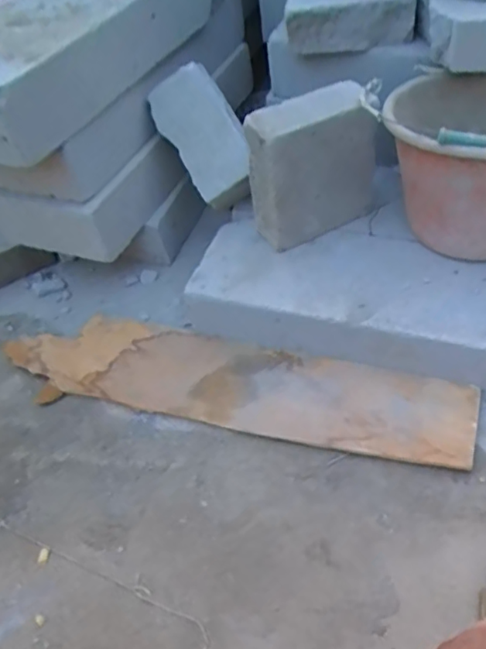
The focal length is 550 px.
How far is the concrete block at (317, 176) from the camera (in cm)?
83.8
